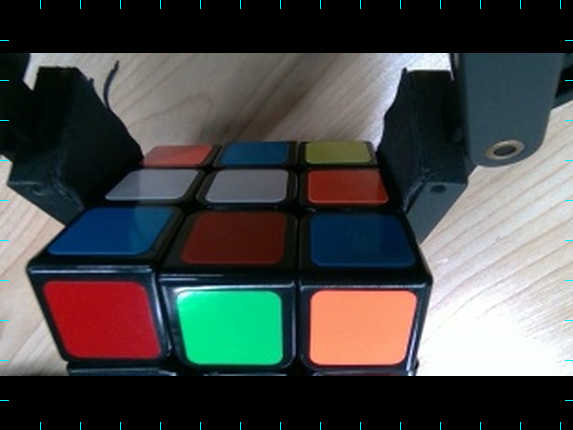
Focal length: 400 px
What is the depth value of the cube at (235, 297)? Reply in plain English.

5.7 cm or so.

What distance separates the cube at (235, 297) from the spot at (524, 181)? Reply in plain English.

Roughly 11.2 cm.

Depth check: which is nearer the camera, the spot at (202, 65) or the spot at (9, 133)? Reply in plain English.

The spot at (9, 133), by the look of it.

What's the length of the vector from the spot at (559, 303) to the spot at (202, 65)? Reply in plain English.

They're about 15.5 cm apart.

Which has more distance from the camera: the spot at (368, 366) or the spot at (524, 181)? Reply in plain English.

I think the spot at (524, 181).

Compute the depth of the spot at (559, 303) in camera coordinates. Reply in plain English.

It's about 15.1 cm away.

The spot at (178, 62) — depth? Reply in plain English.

Maybe 11.5 cm.

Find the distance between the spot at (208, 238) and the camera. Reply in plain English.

Depth: 6.3 cm.

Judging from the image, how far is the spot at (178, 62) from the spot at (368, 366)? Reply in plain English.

Straight line: 9.5 cm.

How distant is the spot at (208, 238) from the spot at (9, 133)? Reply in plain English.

Best guess: 3.8 cm.

